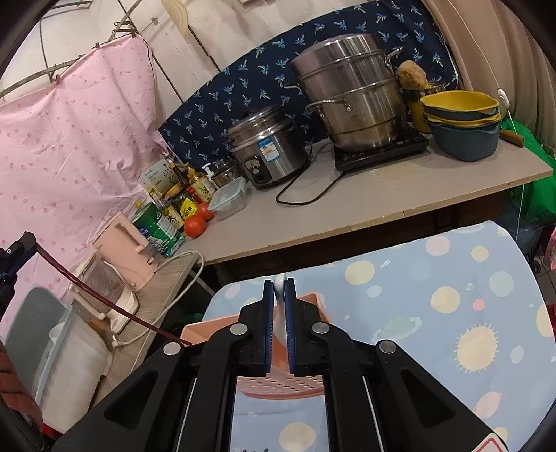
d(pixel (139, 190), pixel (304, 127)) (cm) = 85.5
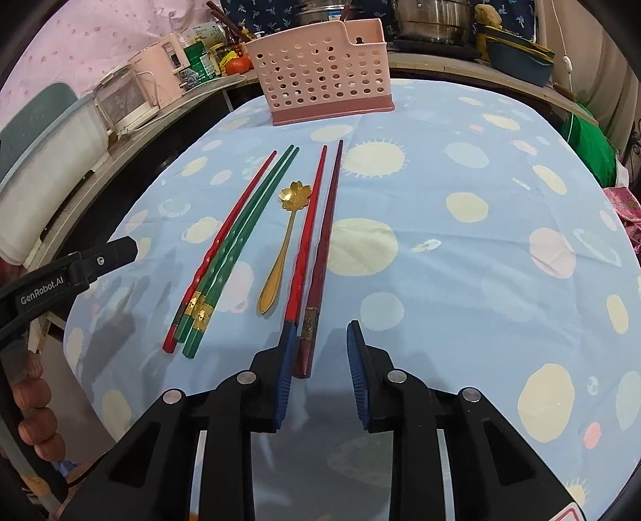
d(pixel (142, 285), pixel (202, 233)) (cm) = 8.1
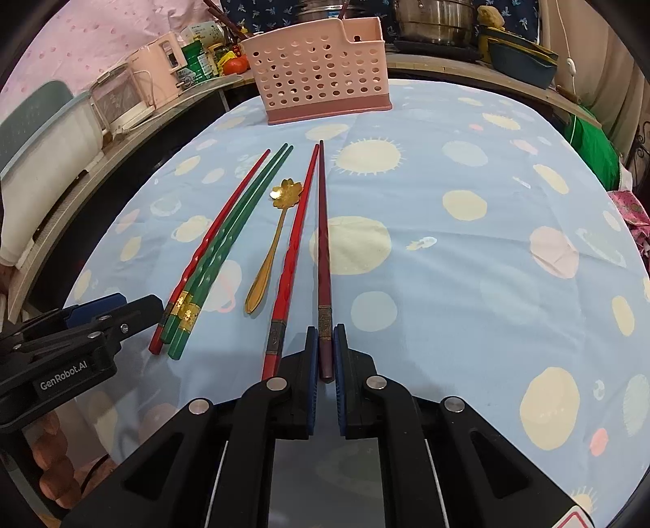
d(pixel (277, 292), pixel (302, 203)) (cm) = 7.8
